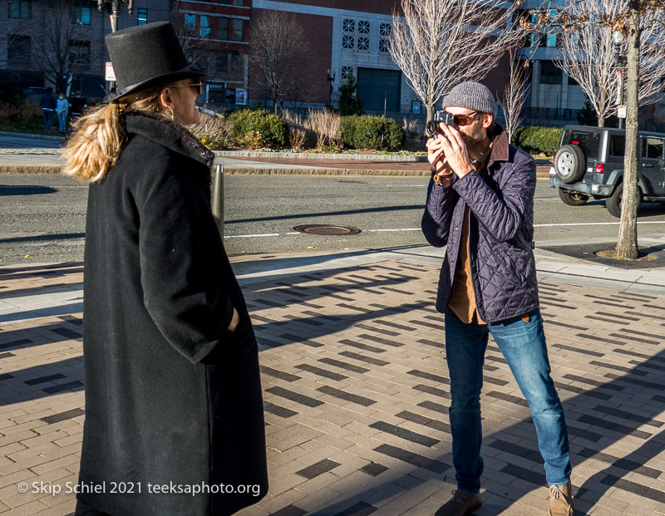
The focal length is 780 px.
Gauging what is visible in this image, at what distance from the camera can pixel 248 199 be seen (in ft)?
49.3

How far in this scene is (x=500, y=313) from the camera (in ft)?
10.2

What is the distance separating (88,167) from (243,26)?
6574 centimetres

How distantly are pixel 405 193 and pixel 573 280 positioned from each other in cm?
928

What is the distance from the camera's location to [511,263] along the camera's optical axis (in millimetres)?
3148

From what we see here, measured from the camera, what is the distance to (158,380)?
222 centimetres

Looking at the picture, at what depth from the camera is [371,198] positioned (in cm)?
1650

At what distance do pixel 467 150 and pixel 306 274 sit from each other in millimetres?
5155

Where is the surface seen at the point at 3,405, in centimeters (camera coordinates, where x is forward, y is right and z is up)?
(429, -181, -81)

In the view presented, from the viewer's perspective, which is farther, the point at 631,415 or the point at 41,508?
the point at 631,415

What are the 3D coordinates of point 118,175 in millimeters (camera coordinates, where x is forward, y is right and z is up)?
(2166, -597, 229)

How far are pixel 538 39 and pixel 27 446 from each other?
1192 cm

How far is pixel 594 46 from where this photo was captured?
37.1 metres

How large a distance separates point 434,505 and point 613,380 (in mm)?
2345

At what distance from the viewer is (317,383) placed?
16.0ft

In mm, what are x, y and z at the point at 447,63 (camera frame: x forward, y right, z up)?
(34469, 5106, 8626)

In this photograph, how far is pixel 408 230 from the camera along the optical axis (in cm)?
1240

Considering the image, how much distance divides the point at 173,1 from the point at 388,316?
6018 cm

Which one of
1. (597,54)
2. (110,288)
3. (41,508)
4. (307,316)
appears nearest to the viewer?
(110,288)

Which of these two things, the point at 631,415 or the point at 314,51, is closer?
the point at 631,415

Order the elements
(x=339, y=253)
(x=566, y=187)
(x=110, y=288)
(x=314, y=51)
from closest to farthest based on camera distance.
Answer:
(x=110, y=288)
(x=339, y=253)
(x=566, y=187)
(x=314, y=51)

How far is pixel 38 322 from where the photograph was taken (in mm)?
5887
